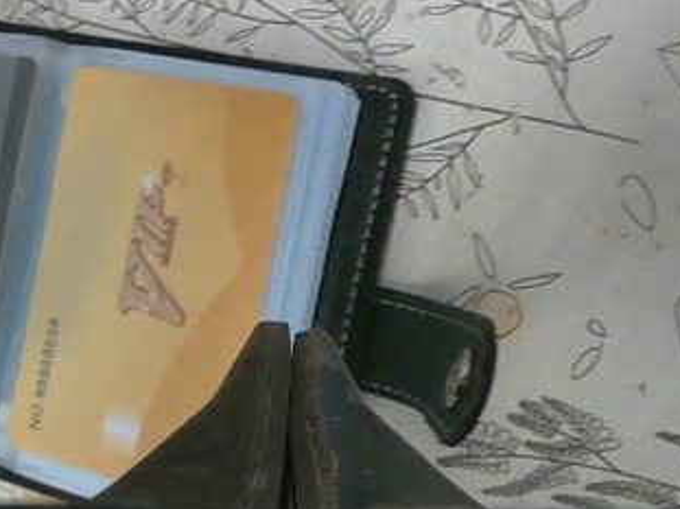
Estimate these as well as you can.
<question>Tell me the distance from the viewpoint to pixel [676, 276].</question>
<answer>17.6 centimeters.</answer>
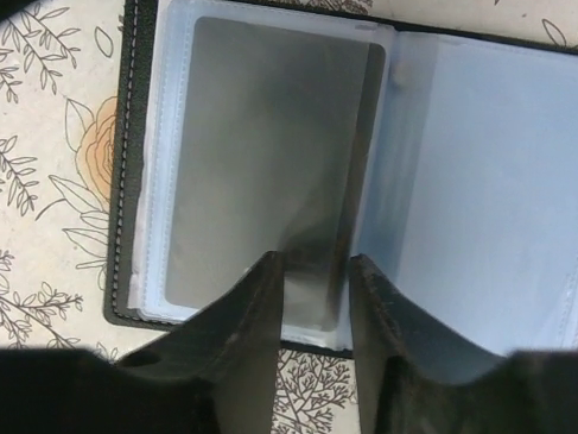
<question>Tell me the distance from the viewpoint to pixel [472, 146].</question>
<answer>14.9 centimeters.</answer>
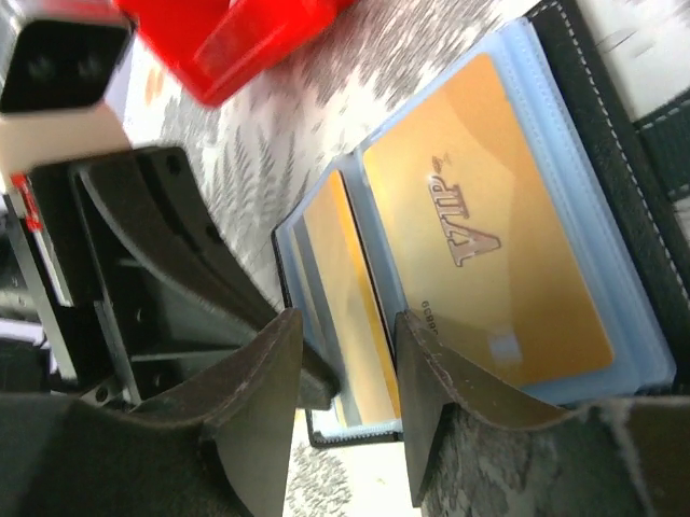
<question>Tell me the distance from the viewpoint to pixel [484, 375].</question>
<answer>9.0 centimeters.</answer>
